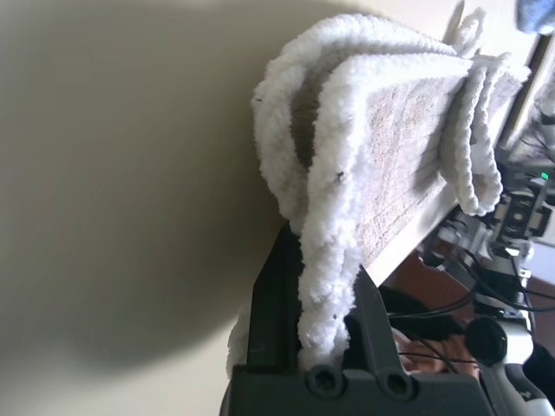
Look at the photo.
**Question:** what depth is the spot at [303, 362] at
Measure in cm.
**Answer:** 8.0 cm from the camera.

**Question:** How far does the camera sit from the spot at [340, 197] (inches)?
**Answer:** It's roughly 3.0 in from the lens.

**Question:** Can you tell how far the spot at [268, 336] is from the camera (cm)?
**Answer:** I'd say 8.2 cm.

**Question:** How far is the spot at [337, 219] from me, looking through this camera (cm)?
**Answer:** Approximately 7.5 cm.

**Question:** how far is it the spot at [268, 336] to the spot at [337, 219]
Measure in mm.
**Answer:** That's roughly 33 mm.

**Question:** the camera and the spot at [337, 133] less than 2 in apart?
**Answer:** No.

